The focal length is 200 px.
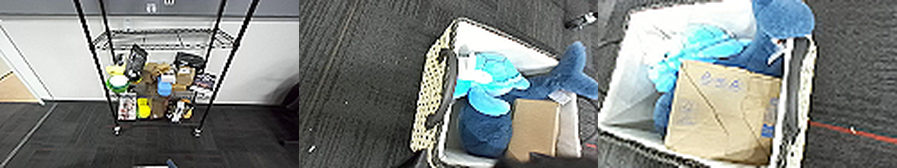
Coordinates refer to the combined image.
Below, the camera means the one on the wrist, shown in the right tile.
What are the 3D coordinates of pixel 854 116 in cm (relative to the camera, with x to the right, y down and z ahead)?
(20.4, 6.1, 38.3)

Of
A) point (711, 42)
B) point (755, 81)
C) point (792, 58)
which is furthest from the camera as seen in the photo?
point (711, 42)

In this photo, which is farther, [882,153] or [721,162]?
[882,153]

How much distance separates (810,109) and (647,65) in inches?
15.03

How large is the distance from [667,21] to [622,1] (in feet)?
1.622

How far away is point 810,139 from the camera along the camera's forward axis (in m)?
0.399

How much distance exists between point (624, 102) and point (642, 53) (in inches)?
4.56

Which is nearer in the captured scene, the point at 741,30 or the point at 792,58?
the point at 792,58

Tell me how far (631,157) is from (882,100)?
630 millimetres

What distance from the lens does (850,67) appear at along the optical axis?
0.411 metres

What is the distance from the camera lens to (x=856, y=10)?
17.28 inches

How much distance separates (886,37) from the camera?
0.401 meters

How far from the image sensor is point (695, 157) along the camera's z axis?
28.6 cm

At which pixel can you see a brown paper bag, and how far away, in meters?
[721,111], 0.290 meters

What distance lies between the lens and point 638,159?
54.2 centimetres

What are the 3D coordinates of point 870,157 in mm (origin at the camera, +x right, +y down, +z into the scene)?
(218, 131, 354)

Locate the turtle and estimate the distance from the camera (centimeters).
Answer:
[689,51], 37.8 centimeters

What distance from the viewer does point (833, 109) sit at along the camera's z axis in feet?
1.312

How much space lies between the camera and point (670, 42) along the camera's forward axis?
0.413 metres
